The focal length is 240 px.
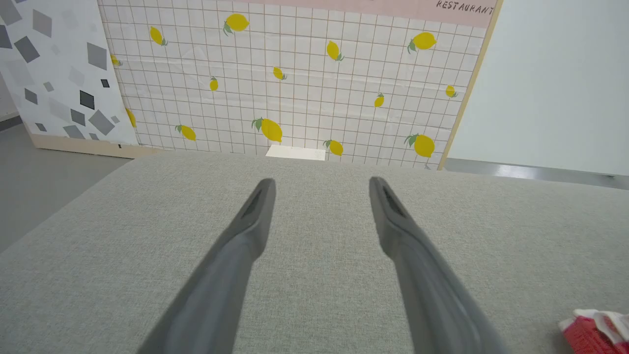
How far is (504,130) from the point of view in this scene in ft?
3.409

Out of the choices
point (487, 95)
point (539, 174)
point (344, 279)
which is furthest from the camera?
point (539, 174)

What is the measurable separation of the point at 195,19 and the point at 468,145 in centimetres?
118.7

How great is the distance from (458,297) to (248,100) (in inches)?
35.15

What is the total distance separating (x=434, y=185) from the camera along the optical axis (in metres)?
0.376

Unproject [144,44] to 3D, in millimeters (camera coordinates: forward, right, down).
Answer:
(784, -564, -410)

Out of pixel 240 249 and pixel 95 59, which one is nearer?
pixel 240 249

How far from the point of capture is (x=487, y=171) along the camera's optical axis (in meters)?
1.143

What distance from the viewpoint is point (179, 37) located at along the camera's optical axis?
30.32 inches

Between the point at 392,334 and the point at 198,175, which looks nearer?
the point at 392,334

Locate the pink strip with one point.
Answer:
(392, 5)

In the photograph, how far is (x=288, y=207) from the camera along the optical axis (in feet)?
0.980

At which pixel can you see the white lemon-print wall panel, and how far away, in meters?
(295, 89), 0.834 meters

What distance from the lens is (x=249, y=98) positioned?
0.859 m

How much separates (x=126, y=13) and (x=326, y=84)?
681 mm

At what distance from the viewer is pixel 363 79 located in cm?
80.5

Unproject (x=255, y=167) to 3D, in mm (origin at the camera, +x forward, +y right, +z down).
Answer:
(388, -93, 1)

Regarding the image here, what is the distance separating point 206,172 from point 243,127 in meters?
0.582

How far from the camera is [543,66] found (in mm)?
899
